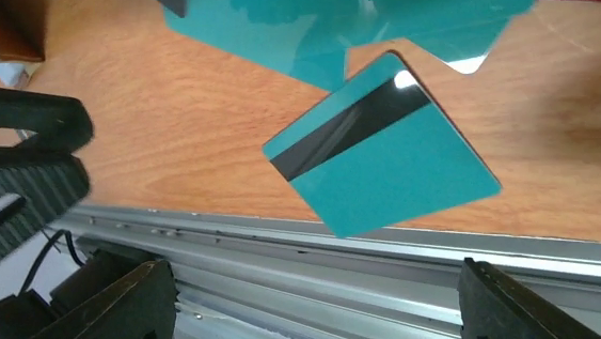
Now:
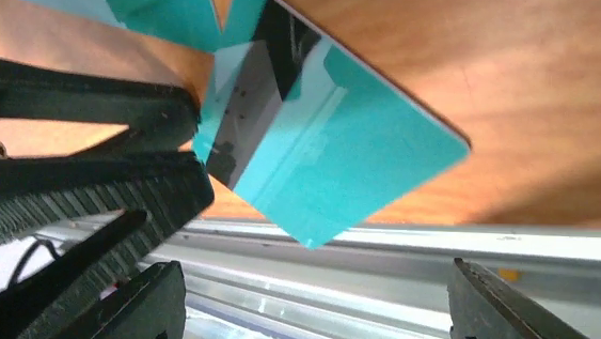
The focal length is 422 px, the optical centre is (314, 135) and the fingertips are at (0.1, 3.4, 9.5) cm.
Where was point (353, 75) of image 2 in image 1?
[434, 122]
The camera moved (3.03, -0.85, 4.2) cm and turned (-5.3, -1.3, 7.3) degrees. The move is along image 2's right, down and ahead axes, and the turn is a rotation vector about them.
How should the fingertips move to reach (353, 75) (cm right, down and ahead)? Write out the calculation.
Match in image 1: (434, 122)
Lens distortion: small
Without the rotation = (434, 122) rotated by (5.3, 1.3, -7.3) degrees = (440, 67)
Parallax in x = 440 - 353 = 87 px
Pixels from centre = 440 - 314 = 126 px
Depth = (focal length · move right - pixels from centre · move ahead) / parallax = (422 · 3.03 - 126 · 4.2) / 87 = (1278.66 - 529.2) / 87 = 749.46 / 87 = 8.6 cm
Right of the camera = (x - centre x) · depth / focal length = (353 - 314) · 8.6 / 422 = 0.8 cm
Down from the camera = (y - centre y) · depth / focal length = (75 - 135) · 8.6 / 422 = -1.2 cm
Offset = (right, down, depth) - fingertips = (0.8, -1.2, 8.6) - (0.1, 3.4, 9.5) = (0.7, -4.6, -0.9) cm
Between the fingers? no
